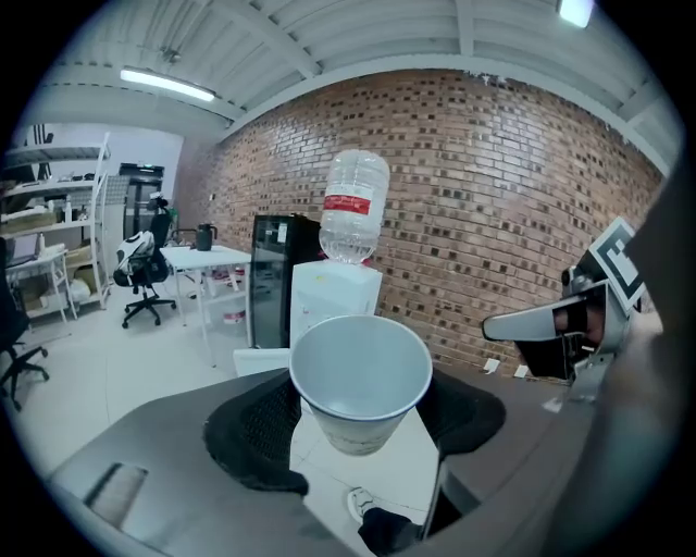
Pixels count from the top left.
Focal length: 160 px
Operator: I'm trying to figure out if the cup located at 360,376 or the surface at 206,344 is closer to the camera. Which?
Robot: cup located at 360,376
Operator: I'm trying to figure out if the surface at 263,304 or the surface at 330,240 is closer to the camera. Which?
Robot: surface at 330,240
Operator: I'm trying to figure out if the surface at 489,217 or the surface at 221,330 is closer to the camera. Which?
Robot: surface at 489,217
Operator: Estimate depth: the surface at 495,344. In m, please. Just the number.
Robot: 0.771
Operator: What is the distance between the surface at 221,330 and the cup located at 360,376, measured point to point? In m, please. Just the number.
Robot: 1.652
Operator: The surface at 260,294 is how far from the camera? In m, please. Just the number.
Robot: 0.978
